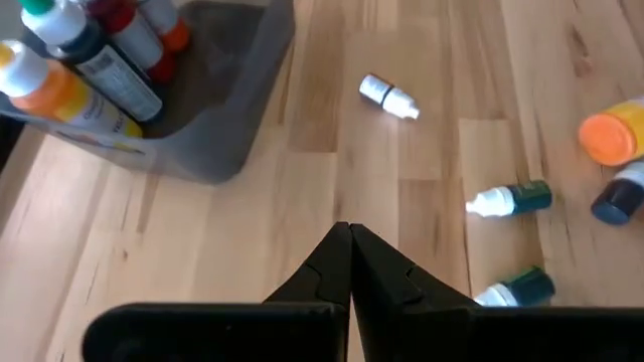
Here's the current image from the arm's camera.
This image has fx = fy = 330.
Sanity check: how long is the tiny bottle at 387,96 really in centimetres? No need to be exact. Leave out the unit. Answer: 5
Looking at the picture, what's the actual width of the tiny bottle at 387,96 in centimetres? No need to be exact. Leave out the unit. Answer: 2
dist the grey tub at 201,120 to the tiny bottle at 387,96 in centimetres? No need to be exact. Leave out the unit. Answer: 13
